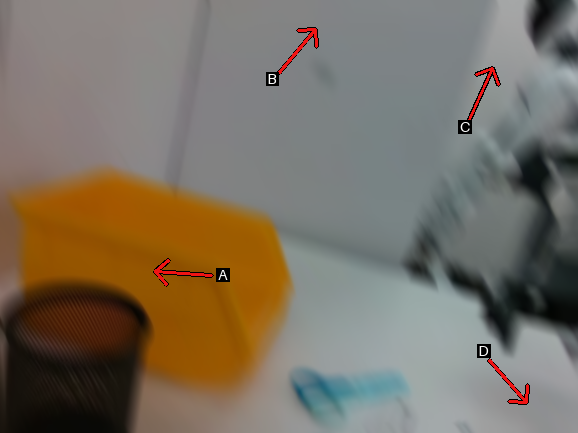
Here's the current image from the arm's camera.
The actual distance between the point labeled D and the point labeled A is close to 385mm.
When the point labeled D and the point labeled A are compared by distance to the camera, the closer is the point labeled A.
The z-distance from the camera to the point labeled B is 774mm.
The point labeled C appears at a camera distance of 2155mm.
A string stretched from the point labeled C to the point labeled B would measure 1612mm.
